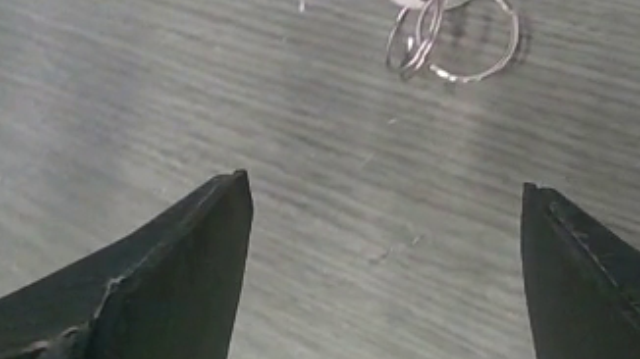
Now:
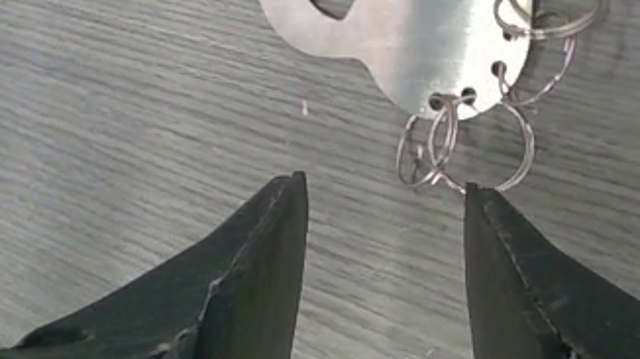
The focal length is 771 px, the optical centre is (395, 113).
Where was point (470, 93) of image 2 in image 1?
out of view
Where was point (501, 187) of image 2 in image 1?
[485, 74]
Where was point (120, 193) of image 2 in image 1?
[127, 94]
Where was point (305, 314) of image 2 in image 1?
[298, 206]
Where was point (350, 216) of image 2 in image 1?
[342, 109]
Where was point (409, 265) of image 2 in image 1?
[397, 156]
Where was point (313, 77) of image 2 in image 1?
out of view
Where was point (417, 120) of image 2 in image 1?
[407, 12]
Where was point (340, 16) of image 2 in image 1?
out of view
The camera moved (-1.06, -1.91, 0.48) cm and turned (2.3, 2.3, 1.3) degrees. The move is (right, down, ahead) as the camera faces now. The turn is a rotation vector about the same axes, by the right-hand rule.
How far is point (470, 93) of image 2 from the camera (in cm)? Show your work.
Same point in image 1: out of view, so can't triangulate
Depth by eye: about 18.1 cm
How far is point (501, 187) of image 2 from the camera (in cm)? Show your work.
Same point in image 1: (485, 74)
Lens distortion: small
Corrected for the turn = (485, 74) rotated by (-2.3, -2.3, -1.3) degrees = (453, 103)
Parallax in y = 103 - 187 = -84 px
Pixels from centre = 103 - 113 = -10 px
Depth = (focal length * move down - pixels from centre * move ahead) / parallax = (771 * (-1.91) - (-10) * 0.48) / (-84) = (-1472.61 - (-4.8)) / (-84) = -1467.81 / (-84) = 17.5 cm
